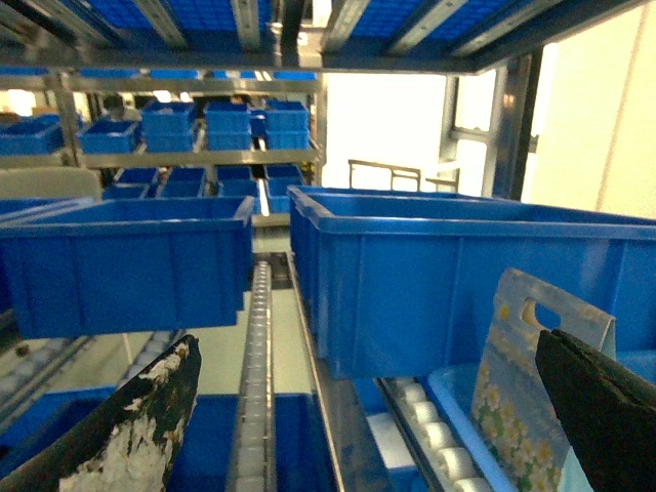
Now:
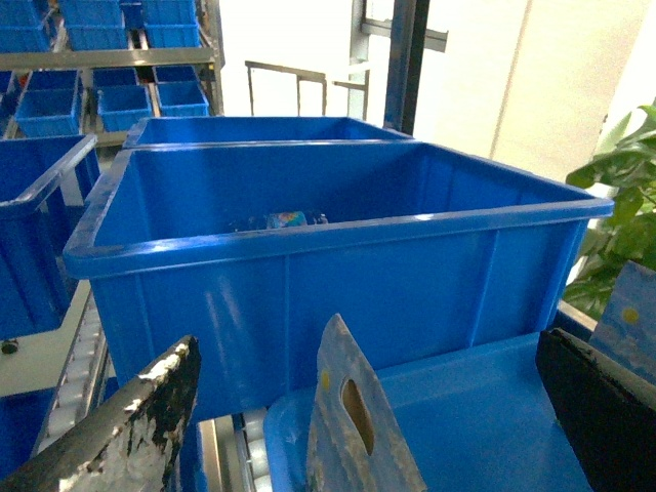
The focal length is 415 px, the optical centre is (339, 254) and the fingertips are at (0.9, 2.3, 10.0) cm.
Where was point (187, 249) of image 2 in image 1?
[398, 221]
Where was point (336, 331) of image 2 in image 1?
[513, 275]
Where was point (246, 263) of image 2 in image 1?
[433, 239]
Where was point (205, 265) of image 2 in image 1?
[407, 236]
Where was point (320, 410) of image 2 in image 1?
[493, 345]
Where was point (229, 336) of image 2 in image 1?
[411, 299]
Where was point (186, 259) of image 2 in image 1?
[396, 229]
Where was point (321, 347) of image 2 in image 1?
[495, 295]
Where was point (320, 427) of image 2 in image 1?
[493, 359]
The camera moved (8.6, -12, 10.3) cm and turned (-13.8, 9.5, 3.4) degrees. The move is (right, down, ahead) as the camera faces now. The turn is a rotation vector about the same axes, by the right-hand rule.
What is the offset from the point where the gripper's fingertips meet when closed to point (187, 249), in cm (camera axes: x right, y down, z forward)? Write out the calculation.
Match in image 1: (398, 221)
Lens distortion: small
Corrected for the turn = (398, 221) rotated by (13.8, -9.5, -3.4) degrees = (325, 115)
Disparity in x = 325 - 187 = 138 px
Pixels from centre = 325 - 339 = -14 px
Depth = (focal length * move right - pixels from centre * move ahead) / disparity = (415 * 8.6 - (-14) * 10.3) / 138 = (3569 - (-144.2)) / 138 = 3713.2 / 138 = 26.9 cm
Right of the camera = (x - centre x) * depth / focal length = (187 - 339) * 26.9 / 415 = -9.9 cm
Down from the camera = (y - centre y) * depth / focal length = (249 - 254) * 26.9 / 415 = -0.3 cm
From the fingertips = (right, down, depth) - fingertips = (-9.9, -0.3, 26.9) - (0.9, 2.3, 10.0) = (-10.8, -2.6, 16.9) cm
Is that point where the fingertips would close? no
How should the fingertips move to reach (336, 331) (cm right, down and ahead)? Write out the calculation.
Match in image 1: (513, 275)
Lens distortion: small
Corrected for the turn = (513, 275) rotated by (13.8, -9.5, -3.4) degrees = (437, 167)
Disparity in y = 167 - 331 = -164 px
Pixels from centre = 167 - 254 = -87 px
Depth = (focal length * move down - pixels from centre * move ahead) / disparity = (415 * (-12) - (-87) * 10.3) / (-164) = (-4980 - (-896.1)) / (-164) = -4083.9 / (-164) = 24.9 cm
Right of the camera = (x - centre x) * depth / focal length = (336 - 339) * 24.9 / 415 = -0.2 cm
Down from the camera = (y - centre y) * depth / focal length = (331 - 254) * 24.9 / 415 = 4.6 cm
From the fingertips = (right, down, depth) - fingertips = (-0.2, 4.6, 24.9) - (0.9, 2.3, 10.0) = (-1.1, 2.3, 14.9) cm
Is that point where the fingertips would close? no
